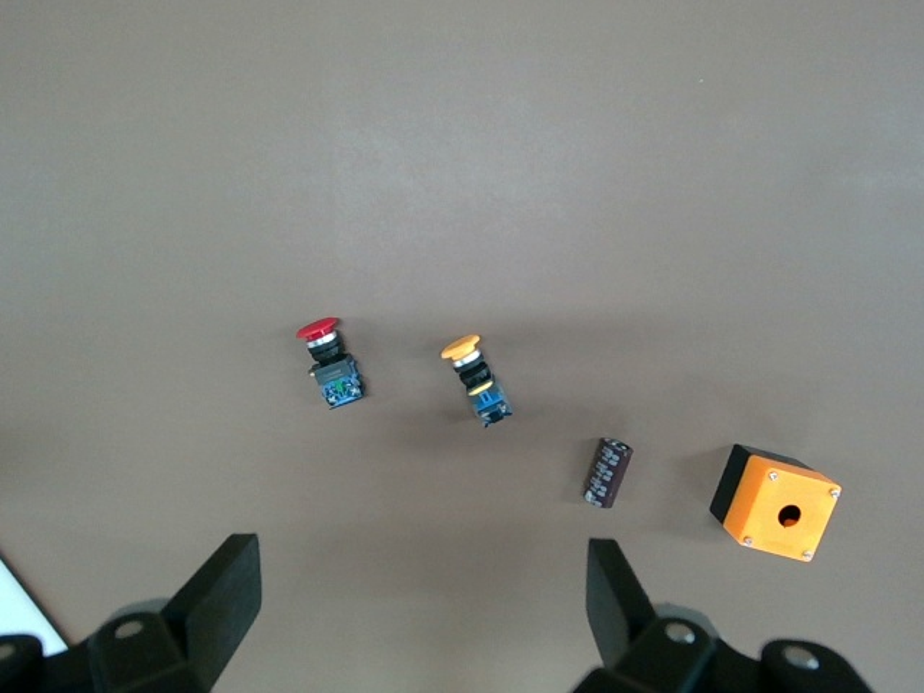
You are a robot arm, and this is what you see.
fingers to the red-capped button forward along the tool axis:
13.4 in
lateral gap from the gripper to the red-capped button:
left 4.6 in
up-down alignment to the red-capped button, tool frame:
up 1.5 in
